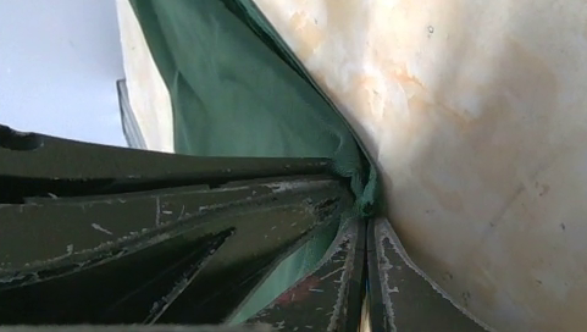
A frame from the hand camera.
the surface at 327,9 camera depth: 15 centimeters
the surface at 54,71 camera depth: 67 centimeters
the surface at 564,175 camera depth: 8 centimeters
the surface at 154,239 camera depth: 12 centimeters
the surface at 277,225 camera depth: 14 centimeters
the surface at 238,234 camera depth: 13 centimeters
